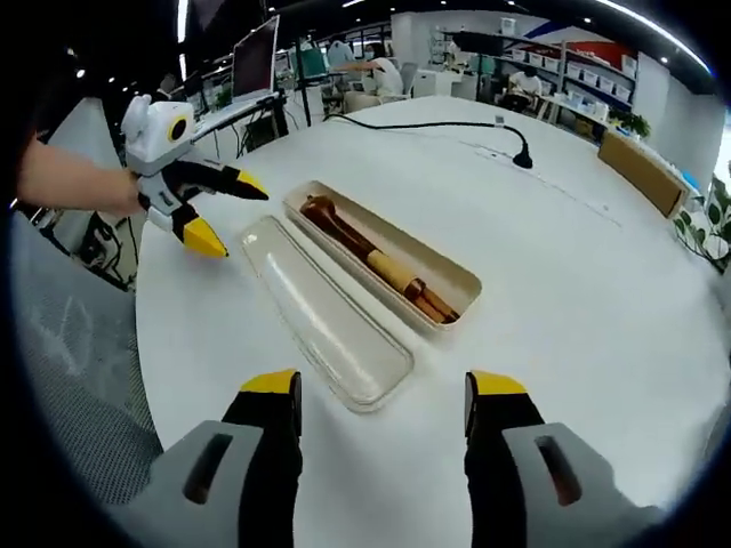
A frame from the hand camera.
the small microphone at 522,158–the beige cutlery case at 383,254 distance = 12.7 in
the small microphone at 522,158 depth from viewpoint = 12.8 in
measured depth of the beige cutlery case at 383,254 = 7.7 in
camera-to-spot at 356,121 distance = 20.4 in
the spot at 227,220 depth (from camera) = 11.4 in
